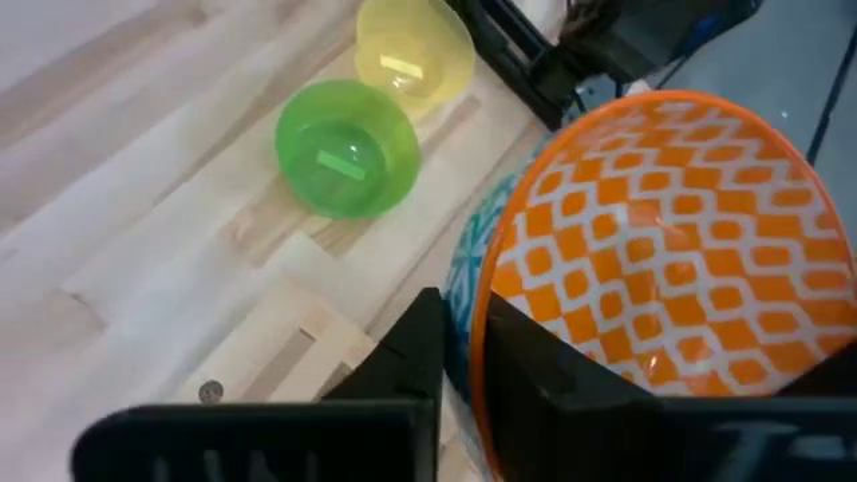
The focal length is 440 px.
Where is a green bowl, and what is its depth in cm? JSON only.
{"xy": [346, 138], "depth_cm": 40.1}
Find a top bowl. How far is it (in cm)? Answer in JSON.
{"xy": [415, 60], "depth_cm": 43.2}
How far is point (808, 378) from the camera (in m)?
0.123
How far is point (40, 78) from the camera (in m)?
0.316
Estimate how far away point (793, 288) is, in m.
0.129
